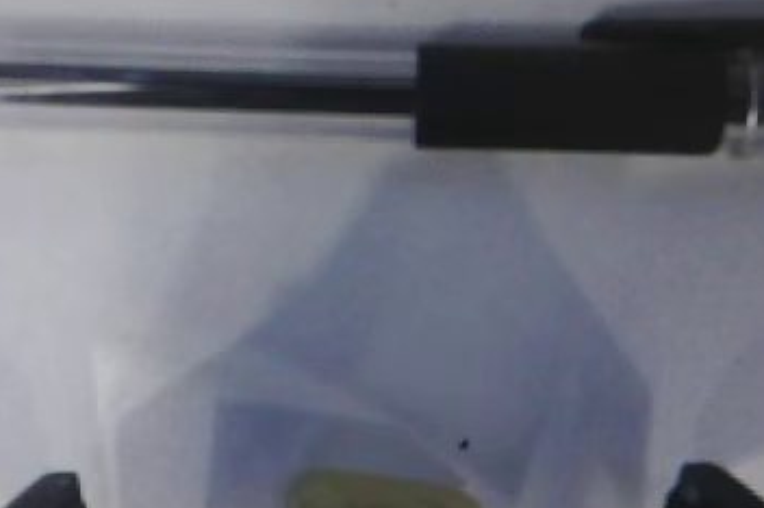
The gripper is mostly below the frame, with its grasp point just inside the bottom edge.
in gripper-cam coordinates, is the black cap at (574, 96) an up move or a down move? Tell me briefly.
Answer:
Up in the wrist-cam view.
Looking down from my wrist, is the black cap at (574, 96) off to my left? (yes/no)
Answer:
No.
